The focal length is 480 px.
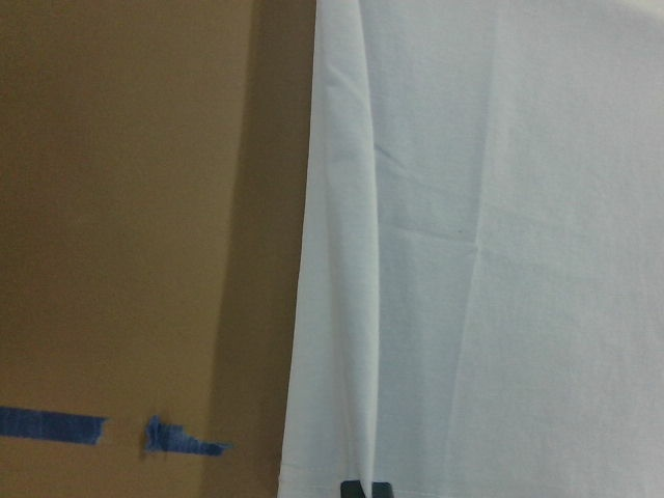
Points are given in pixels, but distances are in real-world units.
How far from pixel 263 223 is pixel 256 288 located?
0.095ft

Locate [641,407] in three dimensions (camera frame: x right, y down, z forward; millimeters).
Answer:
(172, 87, 267)

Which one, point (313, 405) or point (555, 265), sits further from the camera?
point (555, 265)

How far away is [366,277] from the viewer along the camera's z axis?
19.2cm

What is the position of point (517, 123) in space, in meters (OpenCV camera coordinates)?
(0.101, -0.070, 0.264)

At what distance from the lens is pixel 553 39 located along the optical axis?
27.8 cm

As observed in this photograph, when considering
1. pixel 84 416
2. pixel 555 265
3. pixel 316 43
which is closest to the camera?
pixel 84 416

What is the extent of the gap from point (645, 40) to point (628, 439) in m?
0.241

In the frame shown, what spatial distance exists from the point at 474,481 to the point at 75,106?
0.244 metres

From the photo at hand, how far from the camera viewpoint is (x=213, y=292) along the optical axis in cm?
20.4

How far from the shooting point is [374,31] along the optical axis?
244 millimetres

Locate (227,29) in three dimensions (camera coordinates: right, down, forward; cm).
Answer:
(-4.8, -10.2, 22.0)

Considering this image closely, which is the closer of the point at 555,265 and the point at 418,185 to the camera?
the point at 418,185

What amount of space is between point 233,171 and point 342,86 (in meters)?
0.064

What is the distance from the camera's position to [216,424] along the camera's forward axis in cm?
19.7

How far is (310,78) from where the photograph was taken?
23.0 cm

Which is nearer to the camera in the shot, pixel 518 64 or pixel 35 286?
pixel 35 286

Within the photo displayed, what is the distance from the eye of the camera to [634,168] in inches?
11.23

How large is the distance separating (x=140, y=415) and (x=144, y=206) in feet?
0.274

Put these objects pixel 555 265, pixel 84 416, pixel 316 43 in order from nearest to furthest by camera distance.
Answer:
pixel 84 416 → pixel 316 43 → pixel 555 265

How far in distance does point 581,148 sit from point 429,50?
0.105 meters

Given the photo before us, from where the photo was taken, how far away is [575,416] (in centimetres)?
25.3

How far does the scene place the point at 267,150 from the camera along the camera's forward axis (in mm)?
219
